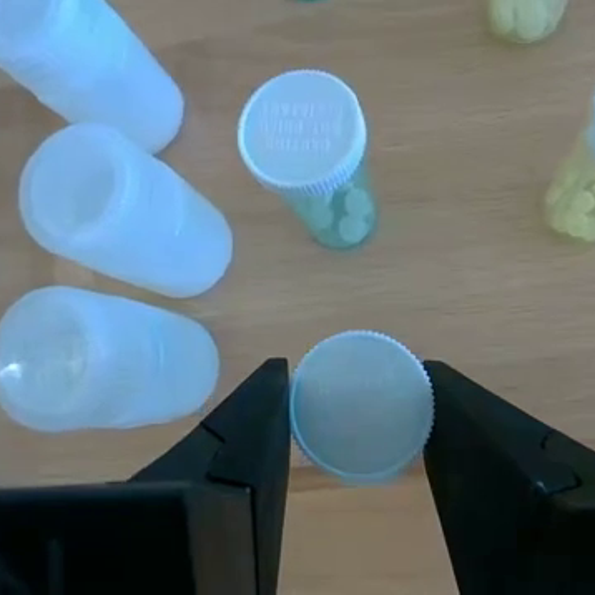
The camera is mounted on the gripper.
Query: How wide should I open the fingers to get around the white-topped bottle at pixel (117, 215)? I need it in m. Number only.
Result: 0.031
Query: So how long's the white-topped bottle at pixel (117, 215)? I need it in m. Number only.
Result: 0.063
Query: What distance is there between the yellow-pill bottle at pixel (531, 29) and the white-topped bottle at pixel (117, 215)? I need it in m. Number only.
Result: 0.132
